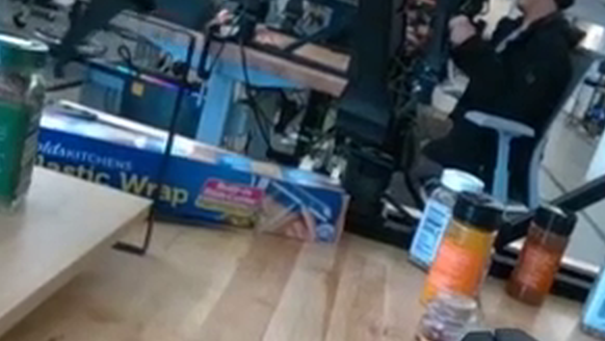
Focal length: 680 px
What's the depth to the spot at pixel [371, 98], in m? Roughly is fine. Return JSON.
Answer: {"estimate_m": 0.69}
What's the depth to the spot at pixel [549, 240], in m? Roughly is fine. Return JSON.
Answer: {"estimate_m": 0.67}
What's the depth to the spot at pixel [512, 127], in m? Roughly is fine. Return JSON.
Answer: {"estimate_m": 2.14}
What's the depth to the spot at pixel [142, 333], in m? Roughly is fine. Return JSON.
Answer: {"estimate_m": 0.46}
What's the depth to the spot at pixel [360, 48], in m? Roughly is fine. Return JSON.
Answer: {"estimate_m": 0.67}
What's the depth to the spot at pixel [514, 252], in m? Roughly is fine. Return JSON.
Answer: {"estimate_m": 0.77}
